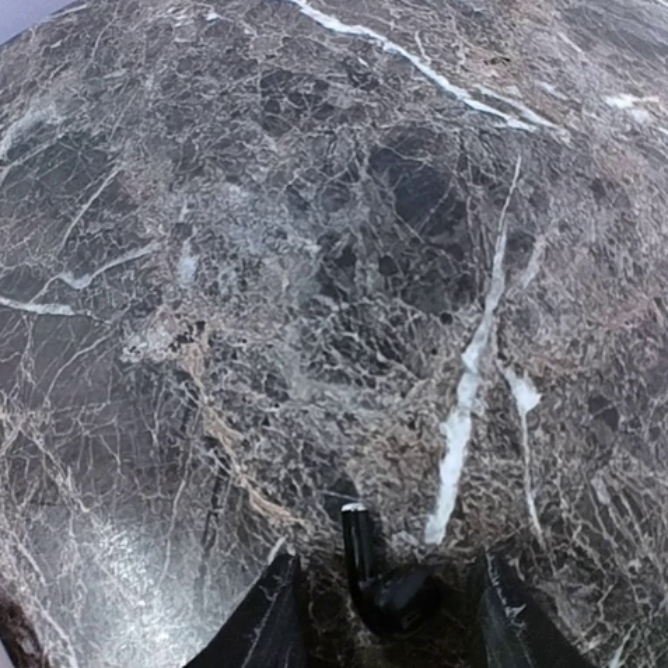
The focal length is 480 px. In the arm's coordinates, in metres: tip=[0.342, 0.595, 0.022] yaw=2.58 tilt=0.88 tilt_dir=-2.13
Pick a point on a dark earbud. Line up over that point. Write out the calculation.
Dark earbud: pixel (397, 601)
Where the gripper would land: (387, 576)
Offset right in the image ≈ 0.002 m
Offset up in the image ≈ -0.006 m
Image right, in the arm's axes = (cos(yaw), sin(yaw)) = (cos(2.58), sin(2.58)) = (-0.846, 0.533)
Image up, in the arm's axes = (-sin(yaw), cos(yaw)) = (-0.533, -0.846)
Move = offset right × image right + offset up × image up = 0.002 × (-0.846, 0.533) + (-0.006) × (-0.533, -0.846) = (0.002, 0.006) m
New position = tip + move = (0.342, 0.595) + (0.002, 0.006) = (0.344, 0.601) m
Distance to move = √(0.002² + 0.006²) = 0.006 m
Lined up before moving (within 0.02 m)? 0.006 < 0.02, so yes
